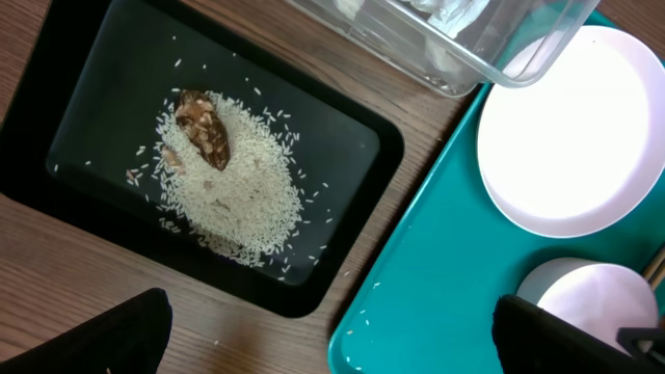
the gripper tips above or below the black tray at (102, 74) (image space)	Below
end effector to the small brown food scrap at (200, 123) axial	0.187 m
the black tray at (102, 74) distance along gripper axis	0.210 m
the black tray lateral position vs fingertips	Left: 0.186 m
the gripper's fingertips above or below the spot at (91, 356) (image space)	Above
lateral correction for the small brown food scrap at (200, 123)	Left
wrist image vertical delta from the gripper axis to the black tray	Up: 0.036 m
